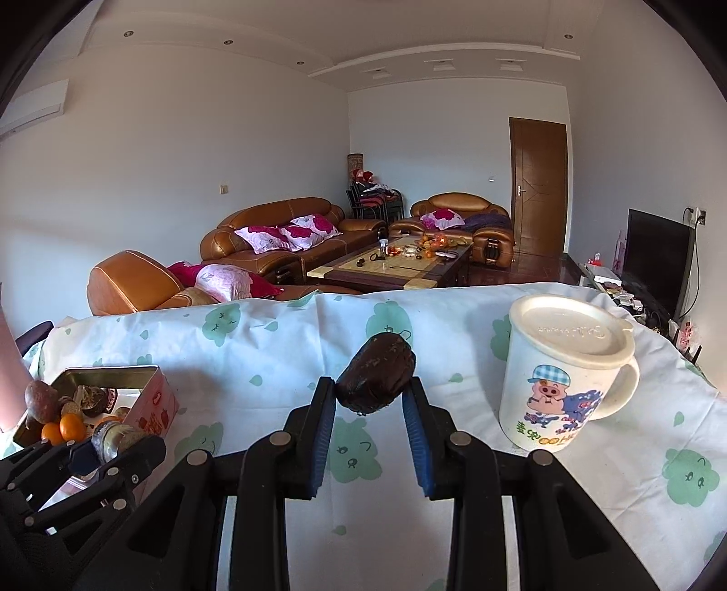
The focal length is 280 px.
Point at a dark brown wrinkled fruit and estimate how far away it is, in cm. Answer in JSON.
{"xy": [377, 374], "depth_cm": 10.7}
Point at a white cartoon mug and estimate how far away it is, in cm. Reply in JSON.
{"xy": [571, 370], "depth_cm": 12.5}
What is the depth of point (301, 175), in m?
3.348
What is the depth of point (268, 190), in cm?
293.6
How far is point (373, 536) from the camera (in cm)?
12.7
